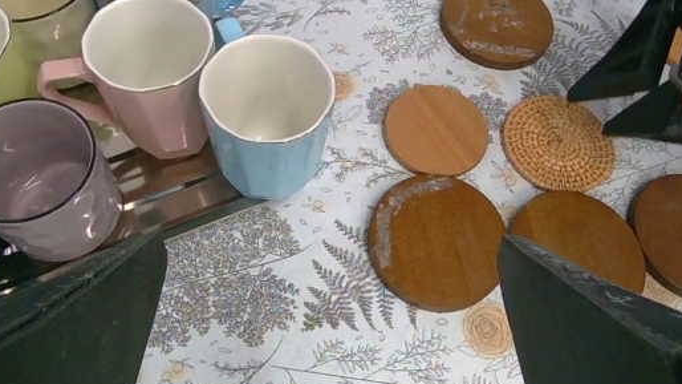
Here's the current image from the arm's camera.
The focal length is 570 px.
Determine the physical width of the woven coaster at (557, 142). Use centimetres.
~10 centimetres
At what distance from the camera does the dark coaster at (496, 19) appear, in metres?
~0.54 metres
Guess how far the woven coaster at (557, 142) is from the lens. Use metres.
~0.49 metres
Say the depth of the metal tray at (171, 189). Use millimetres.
~442 millimetres
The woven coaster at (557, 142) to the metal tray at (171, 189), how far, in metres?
~0.33 metres
